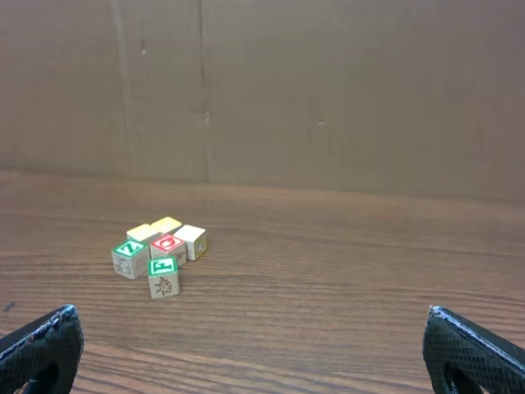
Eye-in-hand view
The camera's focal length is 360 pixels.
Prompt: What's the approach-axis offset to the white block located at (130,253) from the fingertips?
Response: about 0.260 m

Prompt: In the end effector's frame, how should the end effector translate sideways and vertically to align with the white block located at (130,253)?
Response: 0.136 m left, 0.152 m down

